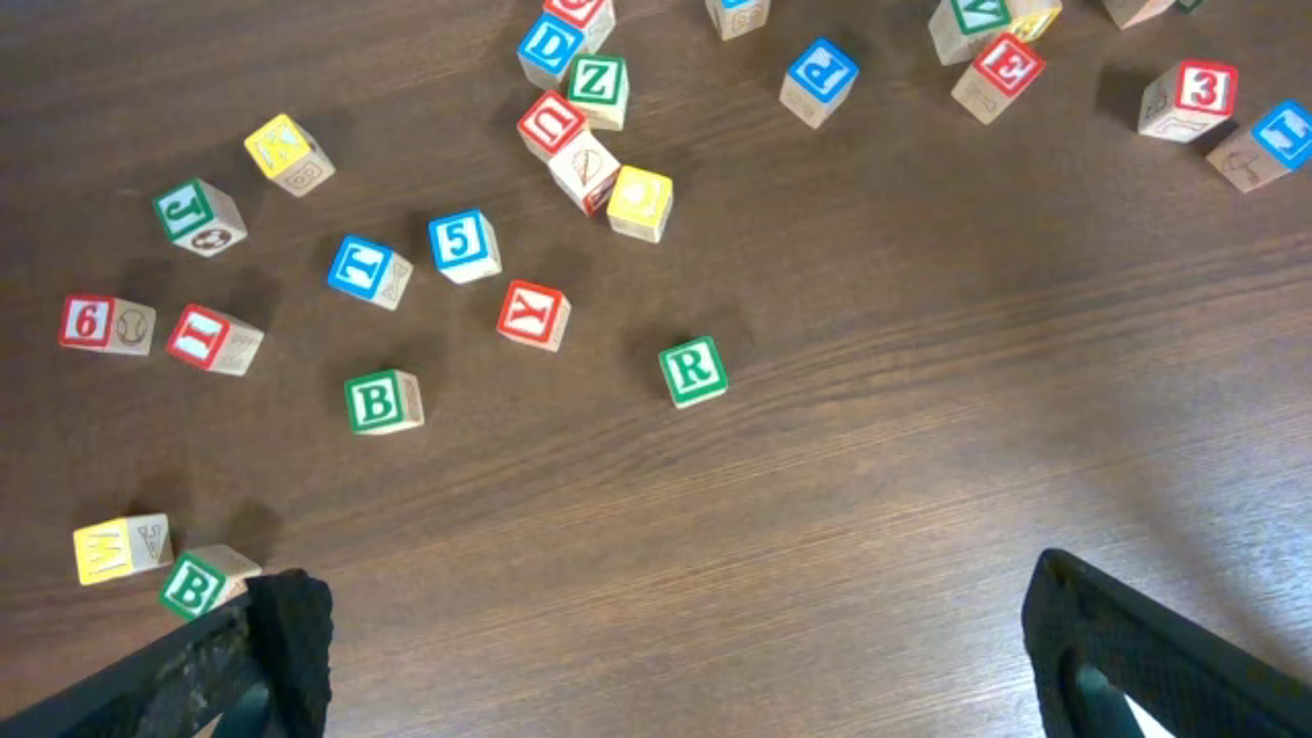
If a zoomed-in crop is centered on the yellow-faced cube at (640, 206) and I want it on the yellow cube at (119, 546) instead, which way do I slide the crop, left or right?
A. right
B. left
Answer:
B
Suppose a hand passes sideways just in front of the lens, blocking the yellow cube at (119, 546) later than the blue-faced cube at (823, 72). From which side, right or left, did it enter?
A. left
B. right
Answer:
B
